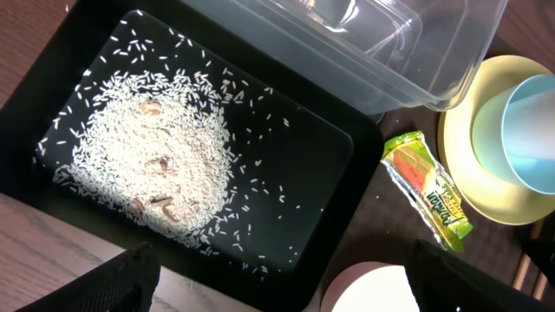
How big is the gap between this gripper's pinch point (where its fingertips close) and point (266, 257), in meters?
0.183

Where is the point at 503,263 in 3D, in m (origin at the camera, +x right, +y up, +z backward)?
(0.257, -0.123, -0.320)

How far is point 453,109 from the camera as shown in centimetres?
30.5

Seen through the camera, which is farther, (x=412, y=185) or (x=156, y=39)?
(x=412, y=185)

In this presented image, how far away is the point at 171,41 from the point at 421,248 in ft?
0.848

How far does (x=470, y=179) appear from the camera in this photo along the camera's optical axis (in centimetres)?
30.9

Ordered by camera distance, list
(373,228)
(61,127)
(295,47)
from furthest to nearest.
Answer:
(373,228) > (61,127) > (295,47)

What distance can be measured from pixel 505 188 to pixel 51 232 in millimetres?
456

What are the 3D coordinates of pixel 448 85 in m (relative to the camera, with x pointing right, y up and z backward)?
(0.127, 0.053, -0.210)

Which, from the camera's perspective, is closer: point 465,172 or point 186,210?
point 186,210

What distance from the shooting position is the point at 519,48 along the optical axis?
0.340 meters

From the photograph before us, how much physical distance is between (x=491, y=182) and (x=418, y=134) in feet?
0.381

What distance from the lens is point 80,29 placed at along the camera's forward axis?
218mm

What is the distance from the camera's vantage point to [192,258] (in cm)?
25.1

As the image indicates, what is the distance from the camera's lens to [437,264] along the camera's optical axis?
0.078 m

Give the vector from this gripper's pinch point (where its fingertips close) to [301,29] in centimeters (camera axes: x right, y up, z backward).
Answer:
(1.5, 11.8, -9.1)

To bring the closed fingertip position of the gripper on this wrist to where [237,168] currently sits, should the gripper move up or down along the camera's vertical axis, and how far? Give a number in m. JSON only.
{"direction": "up", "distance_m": 0.022}

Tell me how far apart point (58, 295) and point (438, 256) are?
9.4 cm

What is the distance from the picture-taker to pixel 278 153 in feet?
0.894

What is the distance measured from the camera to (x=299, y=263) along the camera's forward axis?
0.271 meters

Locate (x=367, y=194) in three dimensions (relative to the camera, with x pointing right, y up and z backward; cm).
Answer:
(9.0, -3.9, -28.9)

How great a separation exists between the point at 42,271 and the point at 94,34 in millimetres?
202

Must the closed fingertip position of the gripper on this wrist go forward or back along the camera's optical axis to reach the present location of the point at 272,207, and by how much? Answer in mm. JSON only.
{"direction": "forward", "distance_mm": 174}

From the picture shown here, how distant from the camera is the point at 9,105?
0.194m

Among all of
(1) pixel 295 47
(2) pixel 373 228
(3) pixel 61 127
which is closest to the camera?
(1) pixel 295 47

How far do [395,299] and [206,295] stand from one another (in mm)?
167

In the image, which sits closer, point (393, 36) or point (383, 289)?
point (383, 289)
